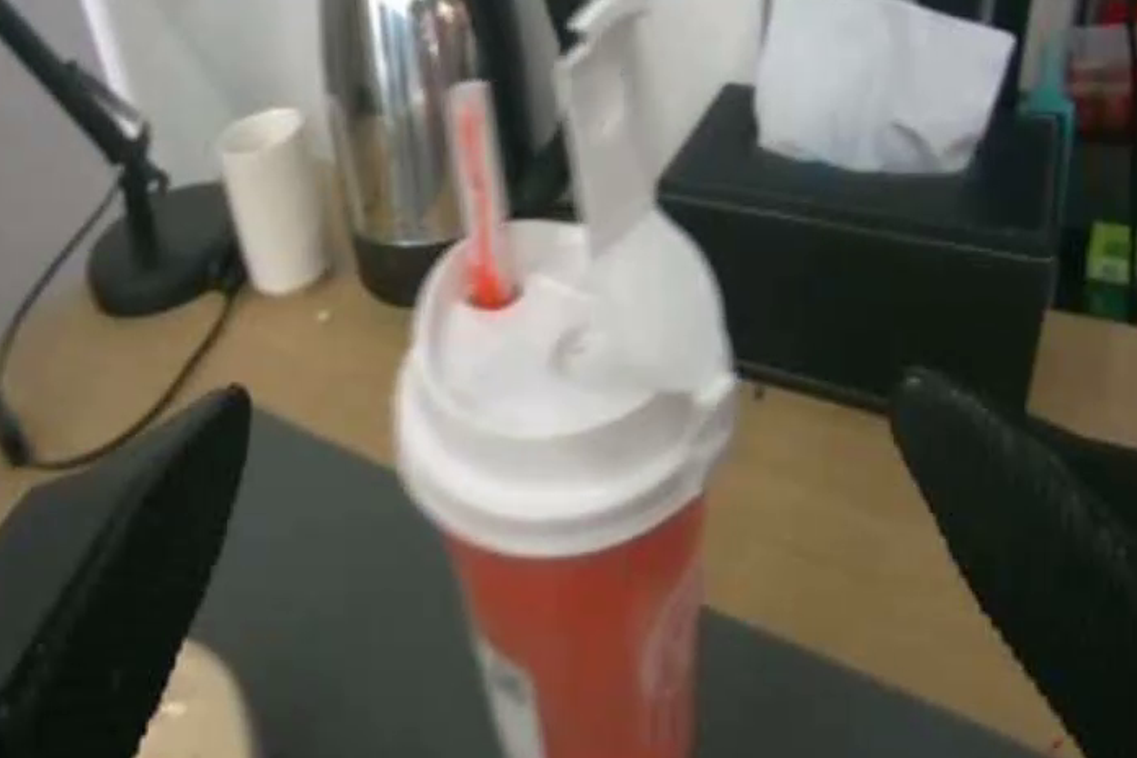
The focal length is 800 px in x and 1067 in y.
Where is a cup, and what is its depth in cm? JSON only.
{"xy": [265, 151], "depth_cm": 59.5}
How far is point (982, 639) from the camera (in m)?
0.350
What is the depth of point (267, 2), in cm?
80.6
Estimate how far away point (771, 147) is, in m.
0.477
